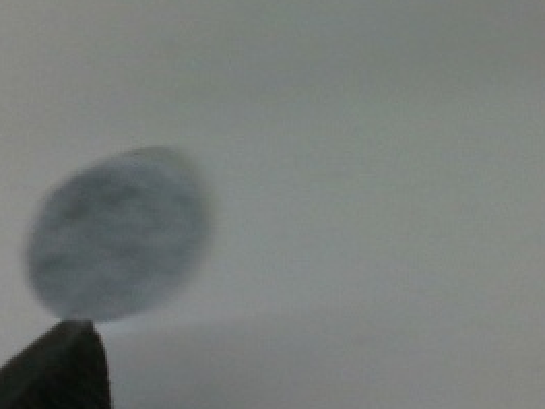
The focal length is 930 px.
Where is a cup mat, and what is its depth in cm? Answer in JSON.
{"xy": [114, 232], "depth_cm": 45.5}
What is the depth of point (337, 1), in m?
0.505
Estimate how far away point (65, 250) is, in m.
0.456
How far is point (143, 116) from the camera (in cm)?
49.7
